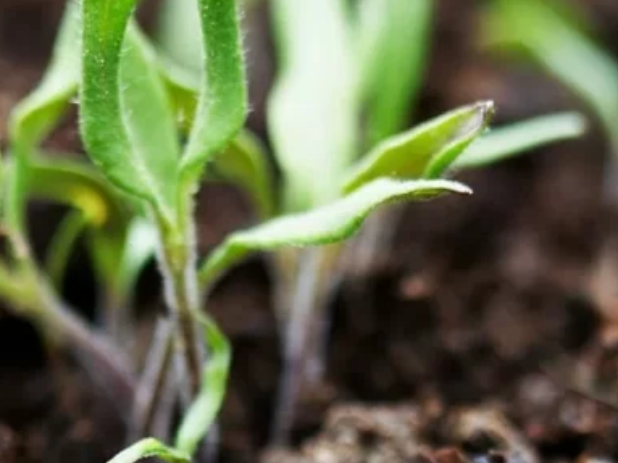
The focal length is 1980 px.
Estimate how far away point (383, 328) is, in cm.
14.8
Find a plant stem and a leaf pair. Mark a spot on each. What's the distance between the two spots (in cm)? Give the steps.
Plant stem: pixel (297, 339), depth ≈ 13.8 cm
Leaf pair: pixel (141, 91), depth ≈ 12.1 cm
Offset across the image ≈ 1.9 cm
Depth offset = 13.8 − 12.1 = 1.7 cm
Distance = √(offset across the image² + depth offset²) = √(1.9² + 1.7²) = 2.5 cm
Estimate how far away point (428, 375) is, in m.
0.143
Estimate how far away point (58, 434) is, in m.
0.134
